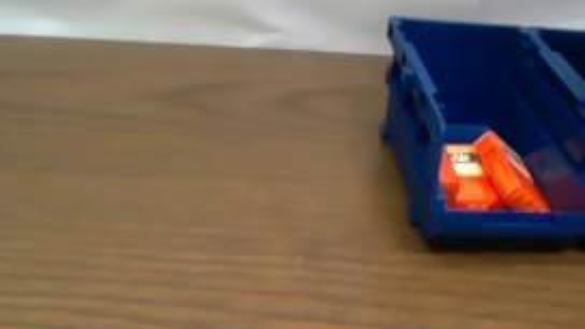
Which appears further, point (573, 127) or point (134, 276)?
point (573, 127)

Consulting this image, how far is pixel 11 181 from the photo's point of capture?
16.70 inches

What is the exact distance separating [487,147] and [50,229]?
26.5 centimetres

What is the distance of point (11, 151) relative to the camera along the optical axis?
45.2cm

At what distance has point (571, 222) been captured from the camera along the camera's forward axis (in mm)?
373

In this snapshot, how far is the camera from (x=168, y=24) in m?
0.597

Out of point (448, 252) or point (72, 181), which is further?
point (72, 181)

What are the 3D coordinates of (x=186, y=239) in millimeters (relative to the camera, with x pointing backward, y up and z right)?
(-389, -42, -58)

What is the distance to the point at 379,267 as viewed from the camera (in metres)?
0.380

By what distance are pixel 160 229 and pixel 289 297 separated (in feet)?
0.290

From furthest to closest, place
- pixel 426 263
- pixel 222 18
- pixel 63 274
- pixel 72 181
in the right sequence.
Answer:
pixel 222 18 > pixel 72 181 > pixel 426 263 > pixel 63 274

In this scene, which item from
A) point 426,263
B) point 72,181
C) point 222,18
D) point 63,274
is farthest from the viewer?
point 222,18

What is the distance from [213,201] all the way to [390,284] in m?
0.121

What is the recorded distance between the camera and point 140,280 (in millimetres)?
360

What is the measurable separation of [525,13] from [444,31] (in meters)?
0.167

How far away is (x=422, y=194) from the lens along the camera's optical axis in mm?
384

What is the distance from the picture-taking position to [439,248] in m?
0.398

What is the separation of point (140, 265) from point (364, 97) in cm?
25.1

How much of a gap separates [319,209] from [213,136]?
0.106m

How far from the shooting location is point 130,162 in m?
0.452

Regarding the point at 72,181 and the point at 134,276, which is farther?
the point at 72,181

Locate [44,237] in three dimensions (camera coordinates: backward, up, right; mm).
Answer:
(-383, -40, -133)

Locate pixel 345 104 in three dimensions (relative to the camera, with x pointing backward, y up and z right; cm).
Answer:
(-54.2, 4.7, 4.2)
